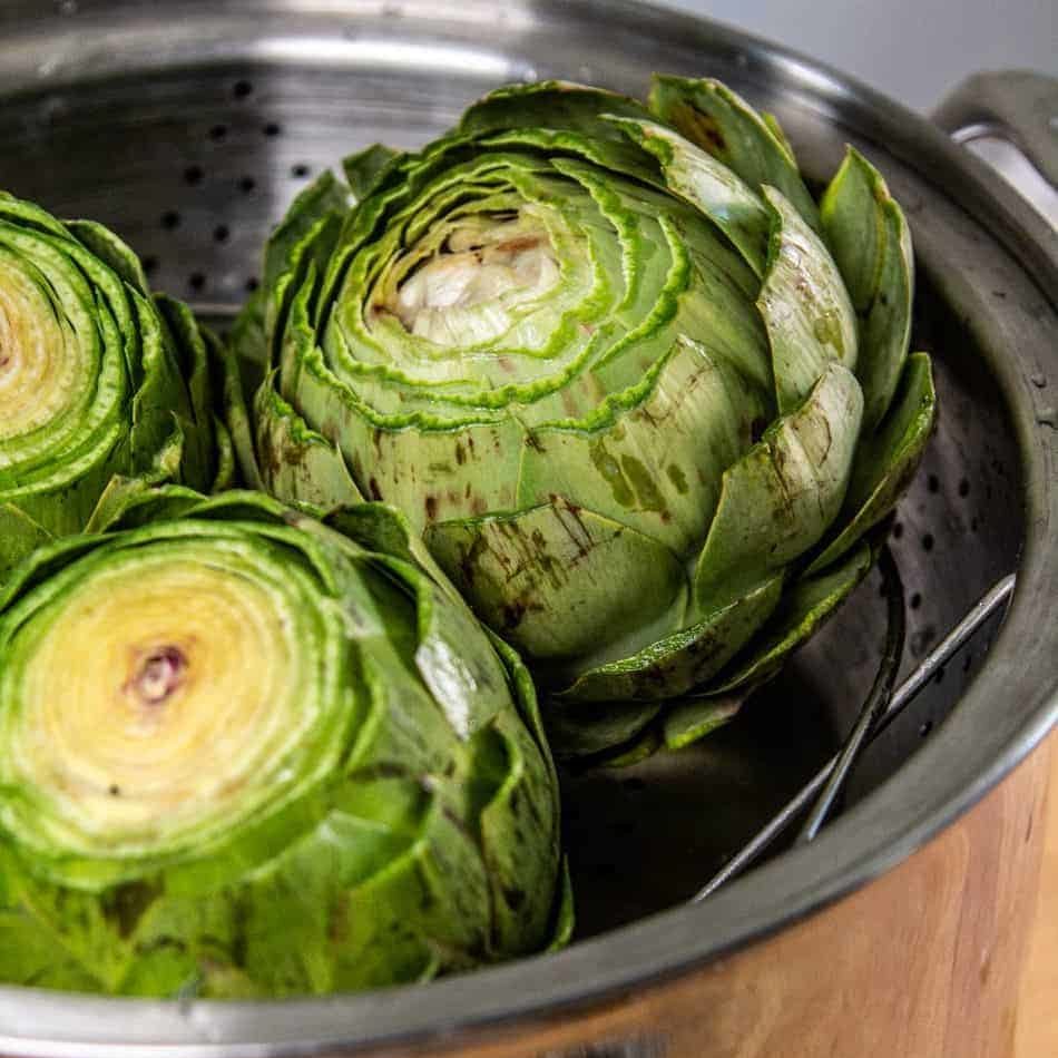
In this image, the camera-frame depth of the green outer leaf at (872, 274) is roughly 38 centimetres.
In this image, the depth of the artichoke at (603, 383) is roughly 36 centimetres.
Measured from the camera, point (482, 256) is 37 centimetres away.
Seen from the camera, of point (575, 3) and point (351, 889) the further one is point (575, 3).
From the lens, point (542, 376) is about 36 centimetres away.
